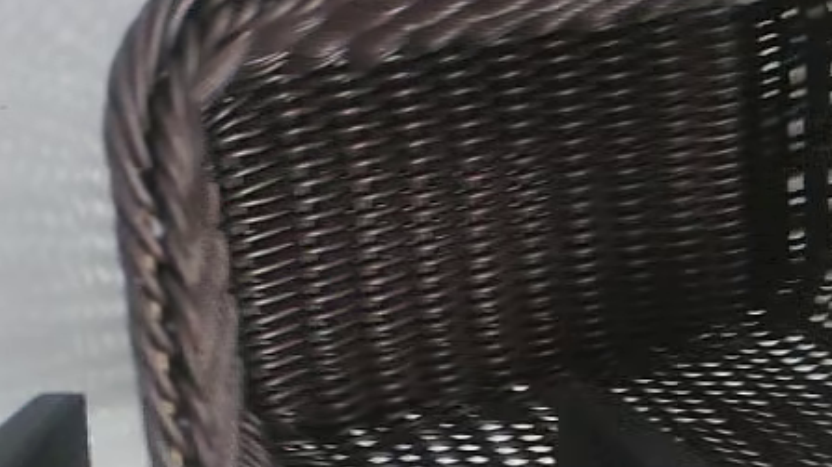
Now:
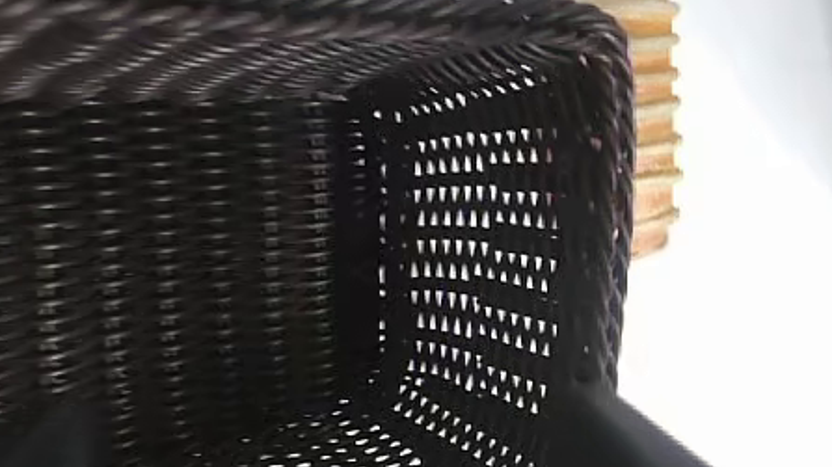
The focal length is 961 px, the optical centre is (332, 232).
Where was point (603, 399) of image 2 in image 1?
on the gripper
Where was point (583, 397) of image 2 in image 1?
on the gripper
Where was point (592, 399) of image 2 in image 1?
on the gripper
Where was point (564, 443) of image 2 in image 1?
on the gripper
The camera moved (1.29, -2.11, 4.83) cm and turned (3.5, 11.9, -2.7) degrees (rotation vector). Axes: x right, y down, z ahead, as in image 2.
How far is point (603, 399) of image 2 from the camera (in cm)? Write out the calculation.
Match in image 1: it moves with the camera, so can't triangulate
Depth ≈ 11.5 cm
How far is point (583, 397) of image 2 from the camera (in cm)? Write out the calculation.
Match in image 1: it moves with the camera, so can't triangulate
Depth ≈ 11.7 cm
